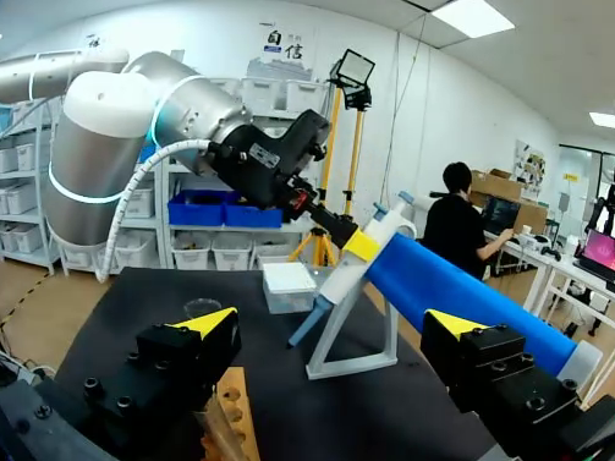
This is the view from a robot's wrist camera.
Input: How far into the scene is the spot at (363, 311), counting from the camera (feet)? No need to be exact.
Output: 2ft
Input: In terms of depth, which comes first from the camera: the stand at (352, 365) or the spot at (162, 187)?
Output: the stand at (352, 365)
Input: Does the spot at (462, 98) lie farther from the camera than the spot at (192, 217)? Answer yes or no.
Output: yes
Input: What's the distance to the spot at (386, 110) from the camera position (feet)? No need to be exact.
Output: 8ft
